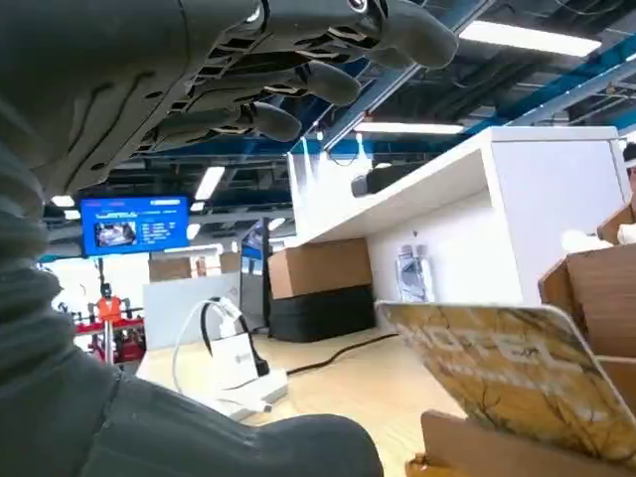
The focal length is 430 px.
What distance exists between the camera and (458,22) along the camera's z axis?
2.689 metres

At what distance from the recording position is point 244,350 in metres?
0.463

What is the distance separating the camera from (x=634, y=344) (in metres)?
0.160

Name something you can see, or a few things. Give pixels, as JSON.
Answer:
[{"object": "gold-patterned card", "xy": [522, 382]}]

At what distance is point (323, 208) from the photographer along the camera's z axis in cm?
463.7

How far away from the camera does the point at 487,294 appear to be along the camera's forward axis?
2.205ft

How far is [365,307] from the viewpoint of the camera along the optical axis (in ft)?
3.568

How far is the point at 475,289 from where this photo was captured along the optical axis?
0.702 metres
